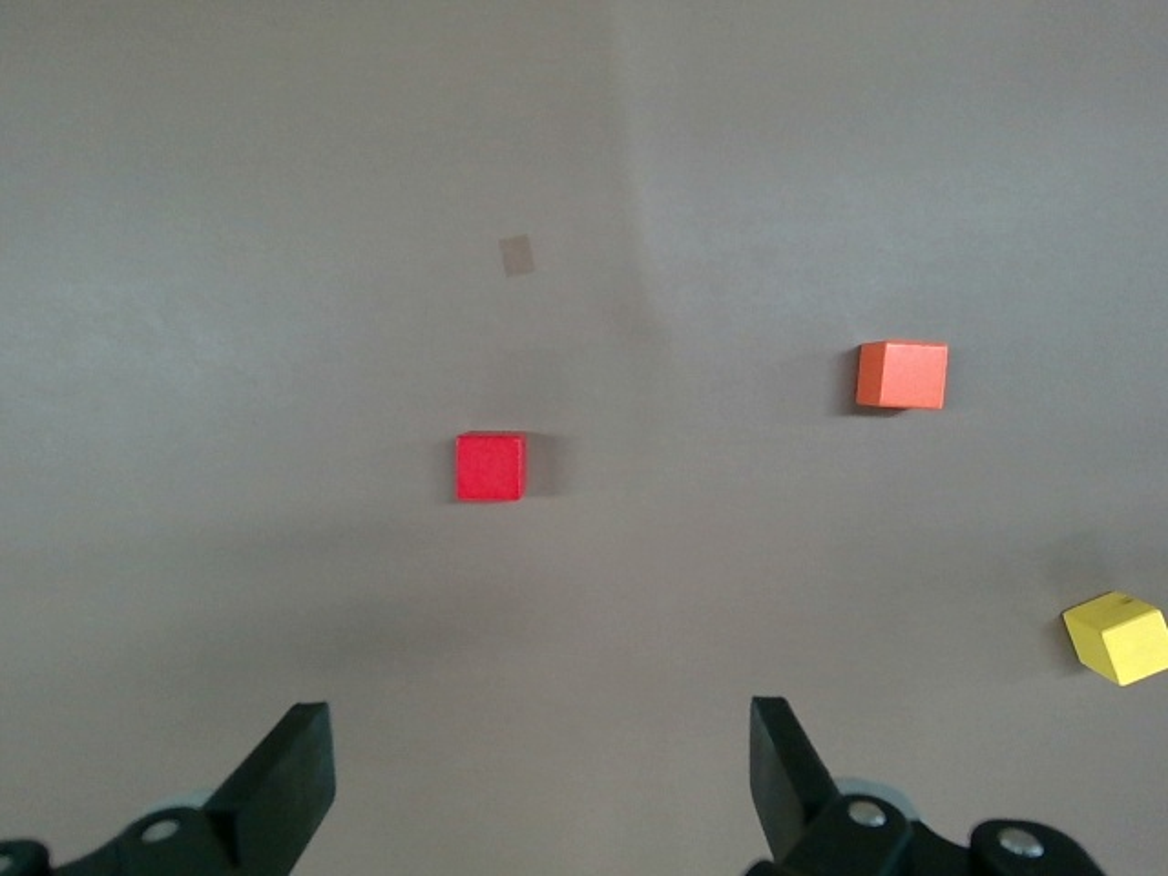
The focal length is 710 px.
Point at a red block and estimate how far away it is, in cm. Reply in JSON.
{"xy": [488, 457], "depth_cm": 53.4}
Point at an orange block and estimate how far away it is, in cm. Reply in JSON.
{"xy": [902, 373], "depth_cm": 52.7}
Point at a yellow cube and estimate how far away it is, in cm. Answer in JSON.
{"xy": [1117, 630], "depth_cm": 54.7}
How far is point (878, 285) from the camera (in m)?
0.56
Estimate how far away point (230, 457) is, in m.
0.57
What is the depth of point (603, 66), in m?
0.54
